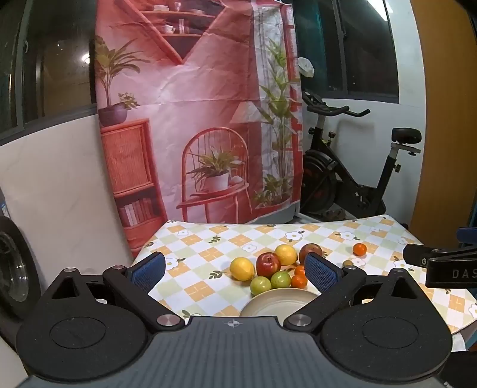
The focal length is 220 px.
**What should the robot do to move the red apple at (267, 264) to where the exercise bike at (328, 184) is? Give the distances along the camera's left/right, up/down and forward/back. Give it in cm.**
Right 61.3 centimeters; up 27.4 centimeters; forward 102.7 centimeters

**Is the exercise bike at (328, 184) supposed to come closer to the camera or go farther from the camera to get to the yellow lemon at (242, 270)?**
Closer

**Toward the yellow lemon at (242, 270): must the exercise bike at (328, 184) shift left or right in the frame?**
Left

